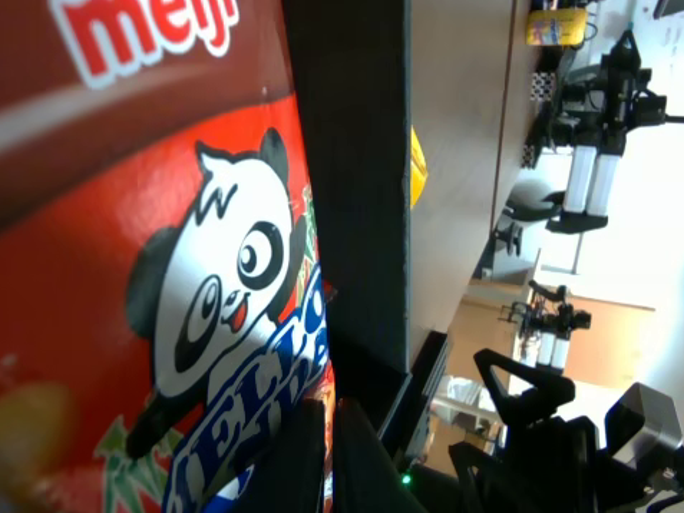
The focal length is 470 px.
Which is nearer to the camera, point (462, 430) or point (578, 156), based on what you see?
point (578, 156)

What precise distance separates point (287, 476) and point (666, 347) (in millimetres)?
4294

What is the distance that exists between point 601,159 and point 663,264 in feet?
8.857

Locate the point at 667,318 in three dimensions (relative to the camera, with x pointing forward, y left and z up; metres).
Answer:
(3.477, -2.380, -0.458)

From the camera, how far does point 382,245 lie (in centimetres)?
16.2

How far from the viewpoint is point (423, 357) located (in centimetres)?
55.0

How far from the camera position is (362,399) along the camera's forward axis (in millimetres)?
179

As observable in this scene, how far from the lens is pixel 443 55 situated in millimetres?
423

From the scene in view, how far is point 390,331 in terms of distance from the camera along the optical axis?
0.595ft

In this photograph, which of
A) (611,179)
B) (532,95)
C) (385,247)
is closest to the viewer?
(385,247)

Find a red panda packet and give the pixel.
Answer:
[151,257]

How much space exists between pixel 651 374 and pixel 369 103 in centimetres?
434.8

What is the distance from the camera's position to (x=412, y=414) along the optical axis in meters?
0.491

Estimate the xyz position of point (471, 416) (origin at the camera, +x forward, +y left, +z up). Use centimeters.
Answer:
(346.9, -94.7, -118.1)

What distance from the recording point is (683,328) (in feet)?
11.349

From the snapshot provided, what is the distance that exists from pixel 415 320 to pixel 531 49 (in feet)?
2.267

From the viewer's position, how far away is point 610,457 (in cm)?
30.9

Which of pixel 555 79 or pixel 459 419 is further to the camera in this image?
pixel 459 419
